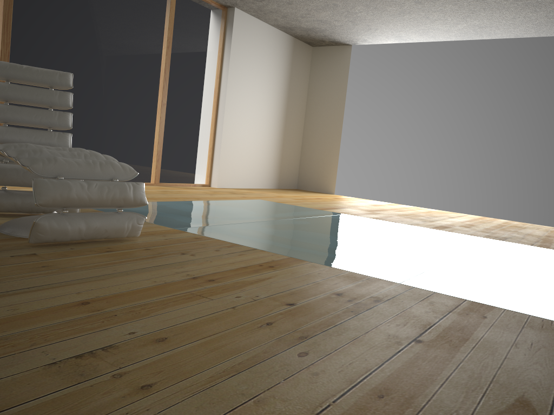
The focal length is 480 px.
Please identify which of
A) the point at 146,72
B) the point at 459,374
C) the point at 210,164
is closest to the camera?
the point at 459,374

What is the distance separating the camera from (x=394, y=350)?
135cm

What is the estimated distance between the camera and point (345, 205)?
604 cm

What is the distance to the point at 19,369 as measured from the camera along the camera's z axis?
101cm

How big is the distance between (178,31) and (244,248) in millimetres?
4147

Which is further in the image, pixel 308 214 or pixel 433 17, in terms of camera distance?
pixel 433 17

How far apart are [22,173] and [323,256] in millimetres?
1779

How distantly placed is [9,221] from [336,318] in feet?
5.85

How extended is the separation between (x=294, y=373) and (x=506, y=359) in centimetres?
66

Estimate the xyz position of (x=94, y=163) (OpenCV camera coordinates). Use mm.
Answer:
(-901, -147, 2367)

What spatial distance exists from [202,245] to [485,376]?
5.27 ft

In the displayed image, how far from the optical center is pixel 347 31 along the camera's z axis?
7.02 meters

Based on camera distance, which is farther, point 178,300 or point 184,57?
point 184,57

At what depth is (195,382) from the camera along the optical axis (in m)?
1.04

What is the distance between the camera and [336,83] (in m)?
7.93

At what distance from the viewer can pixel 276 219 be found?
392 centimetres

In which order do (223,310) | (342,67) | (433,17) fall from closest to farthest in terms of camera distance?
(223,310), (433,17), (342,67)

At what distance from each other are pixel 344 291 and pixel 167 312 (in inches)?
30.0

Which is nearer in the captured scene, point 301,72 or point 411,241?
point 411,241

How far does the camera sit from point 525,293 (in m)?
2.23

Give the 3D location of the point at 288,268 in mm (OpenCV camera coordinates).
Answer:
(54, 349, 2226)

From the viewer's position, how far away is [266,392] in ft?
3.39

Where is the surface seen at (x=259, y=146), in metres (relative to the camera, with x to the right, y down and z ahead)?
(-0.26, -0.71, 7.31)
